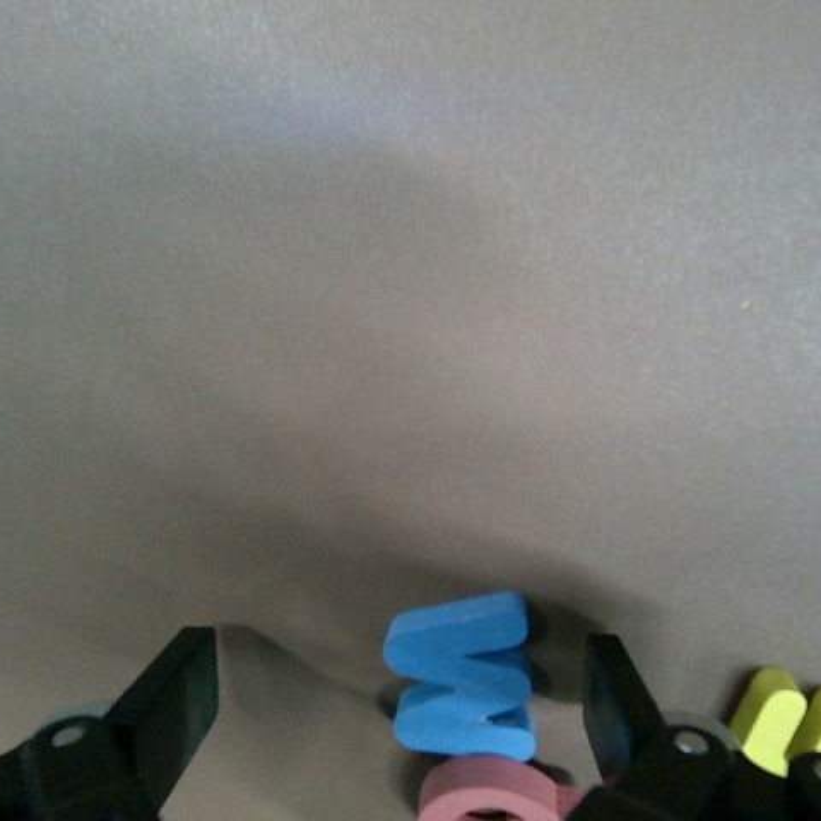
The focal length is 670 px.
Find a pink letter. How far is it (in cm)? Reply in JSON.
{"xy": [488, 794], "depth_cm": 14.3}
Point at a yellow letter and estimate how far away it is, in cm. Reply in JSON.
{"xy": [794, 720], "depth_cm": 14.0}
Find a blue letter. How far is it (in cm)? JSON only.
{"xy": [462, 673], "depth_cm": 14.2}
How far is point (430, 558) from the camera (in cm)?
14.4
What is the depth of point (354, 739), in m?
0.157
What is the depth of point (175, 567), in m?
0.148
